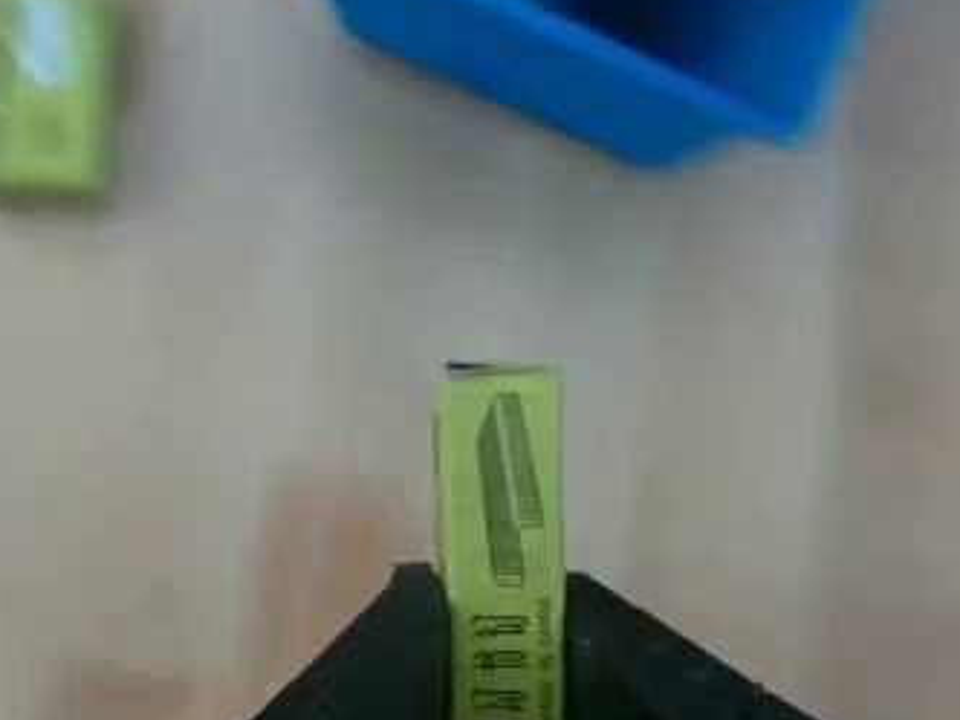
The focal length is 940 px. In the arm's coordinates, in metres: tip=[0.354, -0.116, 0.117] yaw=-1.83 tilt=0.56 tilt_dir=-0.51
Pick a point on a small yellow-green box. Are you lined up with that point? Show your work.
Small yellow-green box: pixel (498, 498)
Spot straight below the gripper: (499, 611)
Offset right in the picture: about -0.005 m
Offset up in the picture: about 0.011 m
Picture right, in the arm's axes = (cos(yaw), sin(yaw)) = (cos(-1.83), sin(-1.83)) = (-0.256, -0.967)
Picture up, in the arm's axes = (-sin(yaw), cos(yaw)) = (0.967, -0.256)
Move = offset right * picture right + offset up * picture up = -0.005 * (-0.256, -0.967) + 0.011 * (0.967, -0.256) = (0.012, 0.002) m
Target = tip + move = (0.354, -0.116) + (0.012, 0.002) = (0.366, -0.114) m
Distance to move = sqrt(0.012^2 + 0.002^2) = 0.012 m
Lined up (within 0.02 m)? 0.012 < 0.02, so yes
